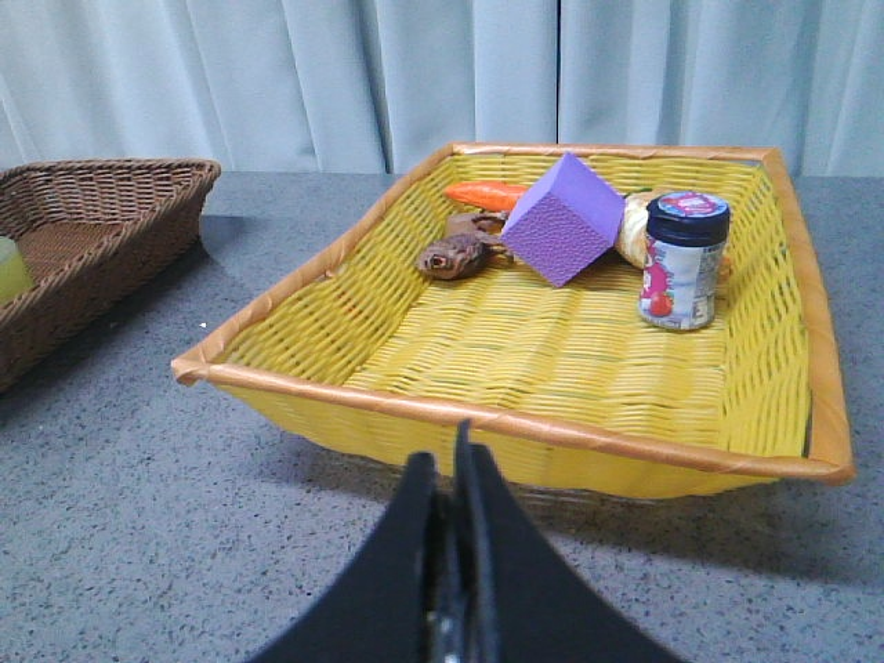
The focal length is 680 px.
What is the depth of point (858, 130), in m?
0.647
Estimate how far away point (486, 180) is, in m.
0.579
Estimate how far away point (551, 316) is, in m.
0.474
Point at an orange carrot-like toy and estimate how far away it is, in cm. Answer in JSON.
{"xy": [495, 196], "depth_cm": 56.0}
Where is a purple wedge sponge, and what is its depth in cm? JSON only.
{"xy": [562, 224], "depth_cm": 46.8}
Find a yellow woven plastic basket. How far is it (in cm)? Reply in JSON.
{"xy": [366, 355], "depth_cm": 44.0}
